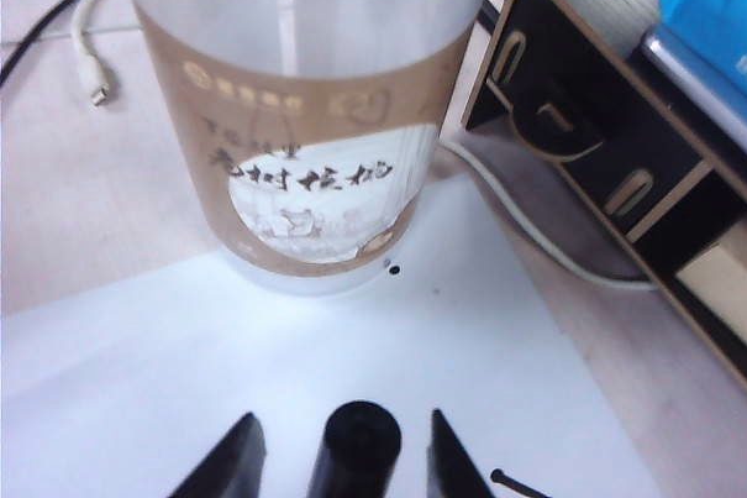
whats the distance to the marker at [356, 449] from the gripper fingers Estimated at 11 mm.
